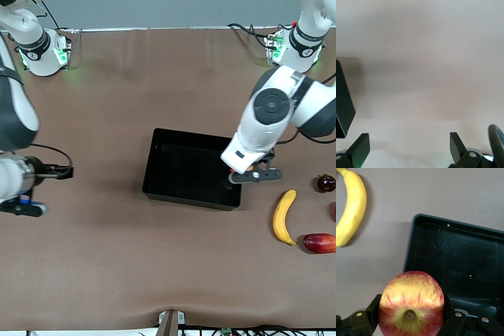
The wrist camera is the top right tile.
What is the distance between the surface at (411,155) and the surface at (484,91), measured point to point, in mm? I'd say 455 mm.
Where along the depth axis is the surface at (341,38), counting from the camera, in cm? The depth is 37.4 cm.
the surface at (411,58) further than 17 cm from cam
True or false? true
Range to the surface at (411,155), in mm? The camera is 651 mm from the surface at (411,155).
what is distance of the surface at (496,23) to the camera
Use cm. 34.2 cm, roughly.
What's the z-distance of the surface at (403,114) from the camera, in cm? The camera is 51.7 cm from the surface at (403,114).
